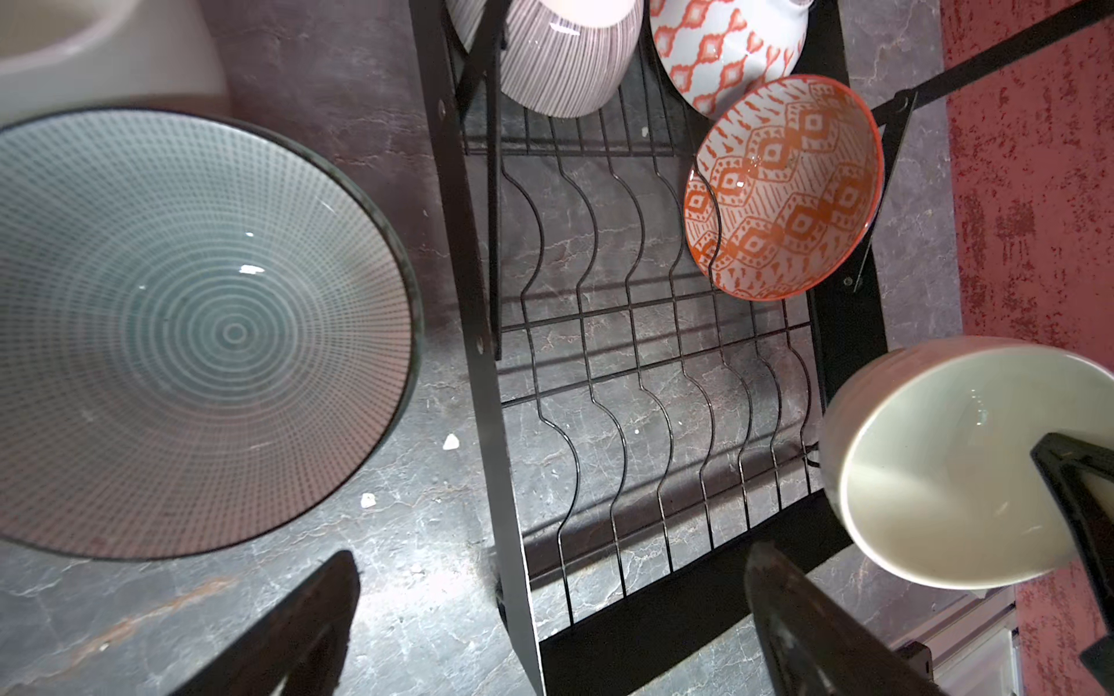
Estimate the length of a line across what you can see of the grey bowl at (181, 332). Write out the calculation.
Physical size ≈ 11.3 cm
Edges: (211, 119), (211, 550)
Size in pixels = 550 - 119 = 431 px
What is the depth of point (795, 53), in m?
0.25
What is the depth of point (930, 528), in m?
0.20
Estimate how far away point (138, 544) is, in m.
0.10
